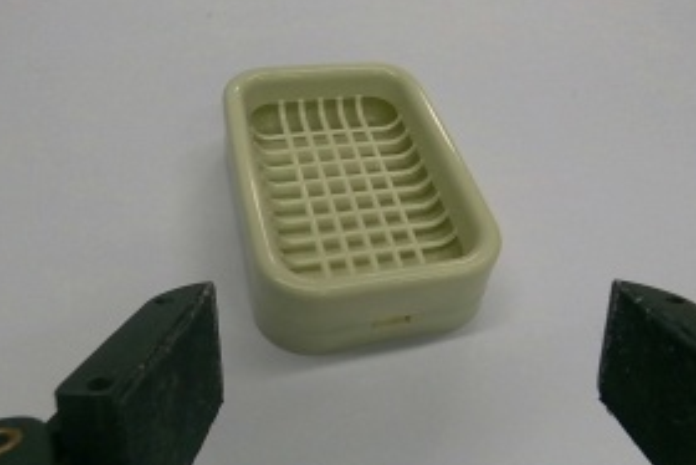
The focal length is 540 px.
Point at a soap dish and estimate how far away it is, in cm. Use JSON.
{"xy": [371, 239], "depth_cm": 20.7}
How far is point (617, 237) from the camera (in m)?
0.238
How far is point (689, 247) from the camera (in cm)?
23.9
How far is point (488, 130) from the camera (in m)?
0.275
